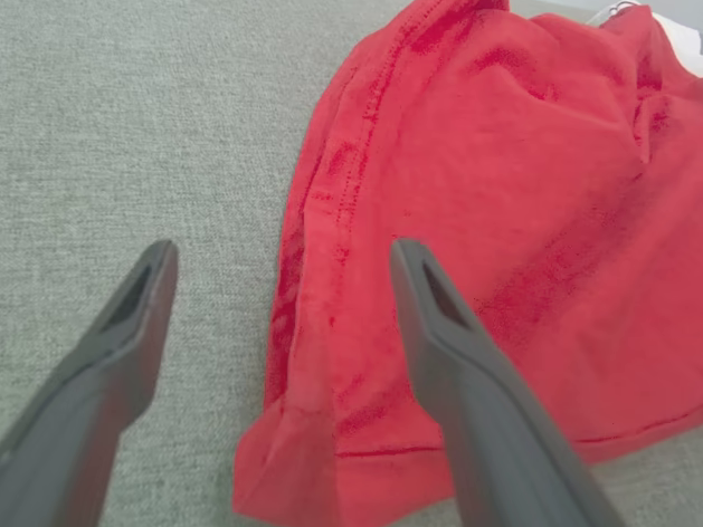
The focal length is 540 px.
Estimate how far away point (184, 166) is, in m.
0.198
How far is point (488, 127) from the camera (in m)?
0.213
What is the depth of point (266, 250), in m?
0.183
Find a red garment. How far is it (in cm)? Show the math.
Pixel: (657, 255)
Edges: (397, 17), (616, 454)
Size in the image = sqrt((616 - 397)**2 + (454 - 17)**2) = 489 px
Actual size ~ 19.0 cm
Distance = focal length * actual size / size in the image = 540 * 19.0 / 489 = 21.0 cm
